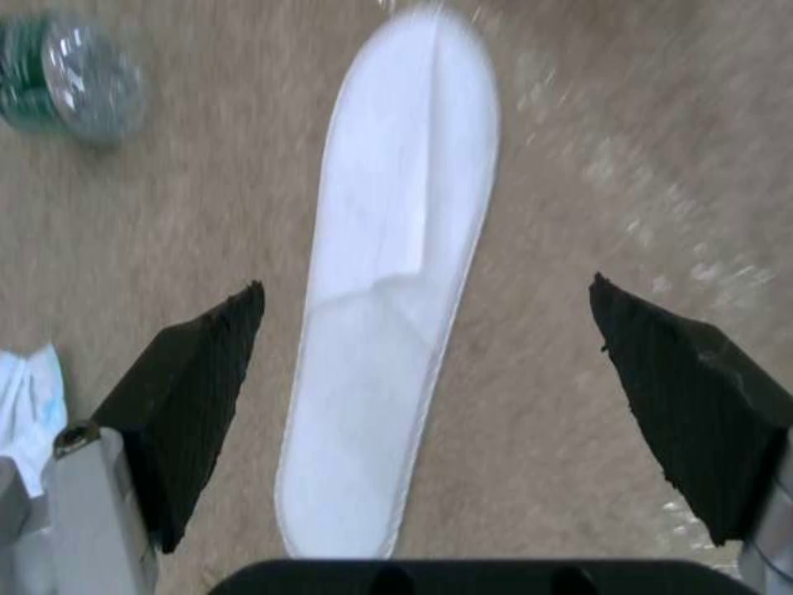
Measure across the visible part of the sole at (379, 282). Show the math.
Physical span ≈ 10.1 cm
Endpoints: (309, 271), (461, 295)
Apparent span = sqrt((461 - 309)^2 + (295 - 271)^2) = 154 px
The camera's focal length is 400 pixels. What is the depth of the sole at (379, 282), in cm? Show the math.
Distance from the camera = focal length * physical span / apparent span = 400 * 10.1 / 154 = 26.2 cm
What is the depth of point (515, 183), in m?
0.25
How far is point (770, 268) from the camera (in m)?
0.22
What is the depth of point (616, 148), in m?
0.24
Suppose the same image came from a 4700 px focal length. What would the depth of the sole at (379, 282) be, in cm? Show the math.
Distance from the camera = focal length * physical span / apparent span = 4700 * 10.1 / 154 = 308.2 cm
